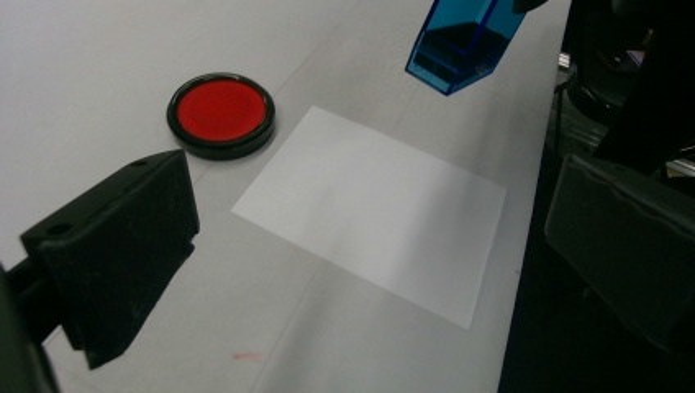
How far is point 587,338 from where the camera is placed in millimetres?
198

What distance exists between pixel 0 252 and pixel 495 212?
0.919ft

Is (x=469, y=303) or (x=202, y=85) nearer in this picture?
(x=469, y=303)

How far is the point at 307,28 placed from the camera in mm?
314

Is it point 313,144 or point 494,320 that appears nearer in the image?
point 494,320

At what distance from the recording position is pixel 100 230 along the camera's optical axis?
0.179ft

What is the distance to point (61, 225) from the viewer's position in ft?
0.175

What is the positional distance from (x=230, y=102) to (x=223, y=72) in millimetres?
28

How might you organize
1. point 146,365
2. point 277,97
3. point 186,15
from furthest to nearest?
point 186,15, point 277,97, point 146,365

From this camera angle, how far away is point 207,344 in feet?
0.557

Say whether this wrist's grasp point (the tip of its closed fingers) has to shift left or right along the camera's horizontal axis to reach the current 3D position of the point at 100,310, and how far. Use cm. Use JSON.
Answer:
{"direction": "left", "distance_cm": 4.2}

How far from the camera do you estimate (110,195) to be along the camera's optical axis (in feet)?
0.200

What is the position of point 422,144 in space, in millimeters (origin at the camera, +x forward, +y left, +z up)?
(257, -54, 38)

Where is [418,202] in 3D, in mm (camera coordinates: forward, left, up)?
(230, -46, -3)

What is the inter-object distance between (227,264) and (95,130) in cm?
13.1

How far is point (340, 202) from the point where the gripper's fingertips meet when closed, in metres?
0.115

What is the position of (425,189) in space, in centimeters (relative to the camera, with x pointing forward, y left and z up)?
(23.7, -5.2, 0.5)

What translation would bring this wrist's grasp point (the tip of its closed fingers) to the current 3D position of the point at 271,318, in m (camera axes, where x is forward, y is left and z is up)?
(0.073, 0.043, -0.066)

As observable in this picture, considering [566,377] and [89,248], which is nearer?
[89,248]

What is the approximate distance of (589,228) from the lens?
0.233 ft

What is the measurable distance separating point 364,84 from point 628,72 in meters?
0.757

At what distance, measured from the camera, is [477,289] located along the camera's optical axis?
0.667 feet

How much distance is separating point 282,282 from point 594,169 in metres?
0.155

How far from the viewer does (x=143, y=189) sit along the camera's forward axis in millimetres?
66

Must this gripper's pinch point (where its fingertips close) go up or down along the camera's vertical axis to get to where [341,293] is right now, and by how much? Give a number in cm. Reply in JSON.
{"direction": "down", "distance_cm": 5.7}

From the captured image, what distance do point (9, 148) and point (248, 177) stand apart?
0.143m

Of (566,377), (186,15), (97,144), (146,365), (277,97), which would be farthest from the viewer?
(186,15)
